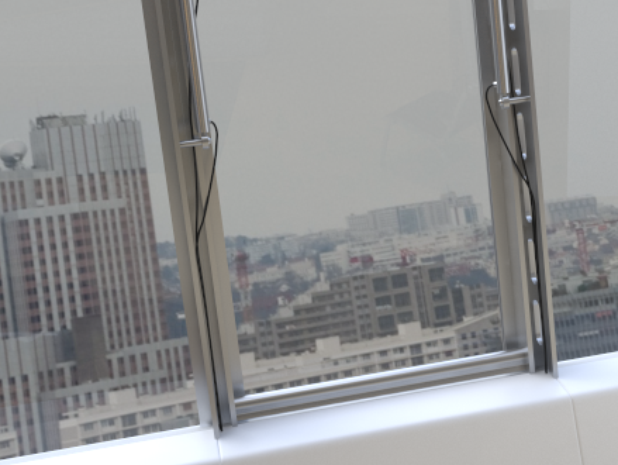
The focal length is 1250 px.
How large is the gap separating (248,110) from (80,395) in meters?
1.47

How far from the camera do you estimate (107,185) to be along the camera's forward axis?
5.55m

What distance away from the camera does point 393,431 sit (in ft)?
17.7

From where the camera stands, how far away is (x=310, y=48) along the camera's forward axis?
5526 mm

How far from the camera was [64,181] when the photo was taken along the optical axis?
5525 mm

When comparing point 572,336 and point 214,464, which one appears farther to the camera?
point 572,336

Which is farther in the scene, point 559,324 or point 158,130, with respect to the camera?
point 559,324

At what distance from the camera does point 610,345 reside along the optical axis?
6033mm

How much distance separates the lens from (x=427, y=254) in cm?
581

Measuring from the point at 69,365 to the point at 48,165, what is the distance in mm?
904

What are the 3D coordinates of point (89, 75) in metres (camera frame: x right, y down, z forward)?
(-0.94, -0.68, 5.44)

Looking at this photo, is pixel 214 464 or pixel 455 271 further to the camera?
pixel 455 271

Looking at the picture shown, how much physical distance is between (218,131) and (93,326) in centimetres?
103

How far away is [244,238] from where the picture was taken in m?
5.68

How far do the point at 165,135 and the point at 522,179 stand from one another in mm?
1629

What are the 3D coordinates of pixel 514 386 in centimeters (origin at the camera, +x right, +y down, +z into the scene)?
(93, 70, 565)

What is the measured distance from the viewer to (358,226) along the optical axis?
574cm

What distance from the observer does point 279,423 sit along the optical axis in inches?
221

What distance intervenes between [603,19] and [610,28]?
59 millimetres

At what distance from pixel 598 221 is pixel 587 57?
79cm

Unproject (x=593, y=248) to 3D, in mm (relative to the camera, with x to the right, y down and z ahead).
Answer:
(1362, 80, 5911)
